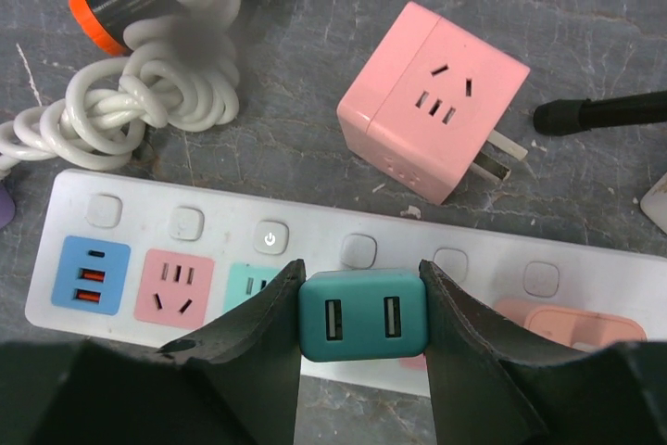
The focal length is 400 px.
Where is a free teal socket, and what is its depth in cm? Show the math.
Location: (374, 324)
Endpoints: (360, 271), (364, 359)
Apparent span = √((364 - 360)² + (359 - 271)²) = 88 px
Actual span ≈ 2.6 cm
Depth = focal length × actual span / apparent span = 400 × 2.6 / 88 = 11.8 cm
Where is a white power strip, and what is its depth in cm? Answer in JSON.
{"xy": [186, 234], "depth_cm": 18.9}
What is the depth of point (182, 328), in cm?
18.5
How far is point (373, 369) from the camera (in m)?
0.18
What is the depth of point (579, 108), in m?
0.19
